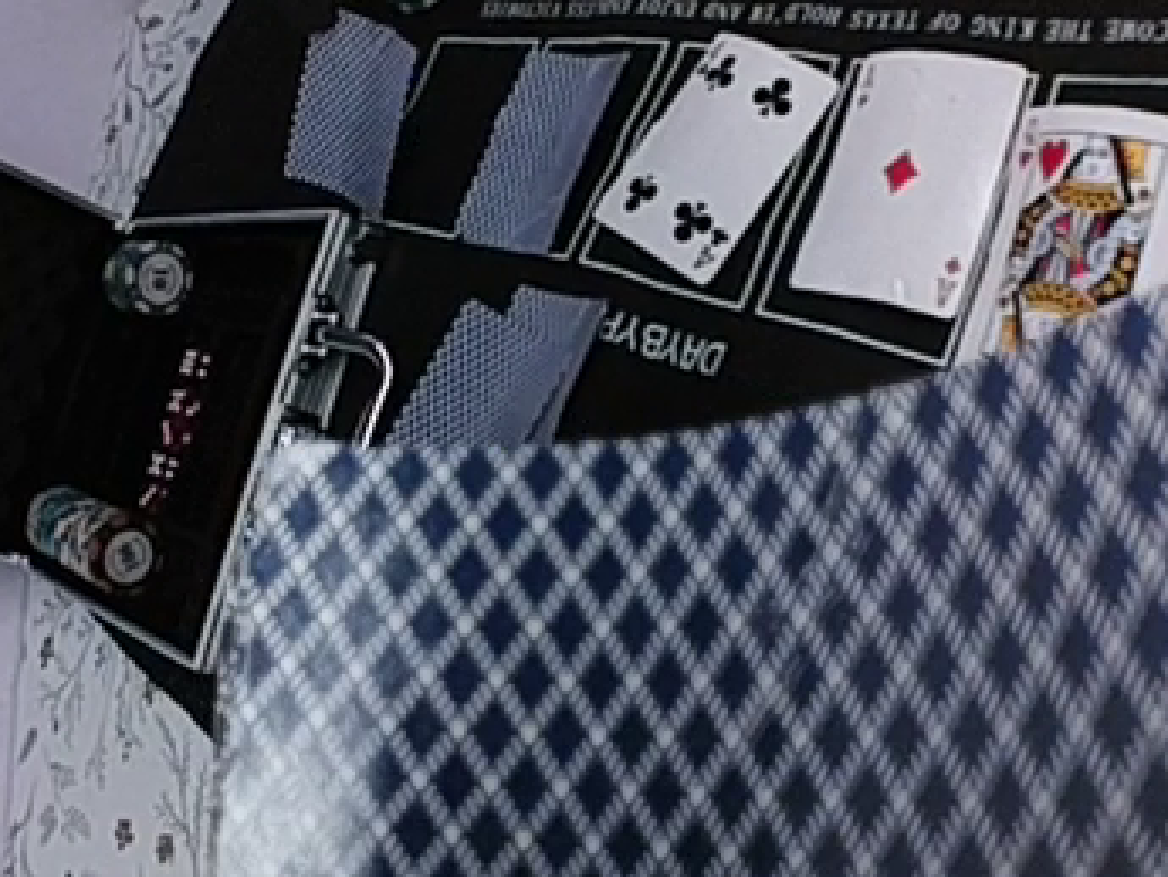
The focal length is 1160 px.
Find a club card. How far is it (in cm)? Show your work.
Pixel: (685, 194)
Edge pixels: (649, 253), (781, 52)
Size in pixels = sqrt((781 - 649)^2 + (253 - 52)^2) = 240 px
Actual size: about 8.5 cm
Depth = focal length * actual size / size in pixels = 1160 * 8.5 / 240 = 41.1 cm
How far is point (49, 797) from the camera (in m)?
0.576
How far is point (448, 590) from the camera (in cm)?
6.3
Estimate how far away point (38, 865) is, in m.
0.569
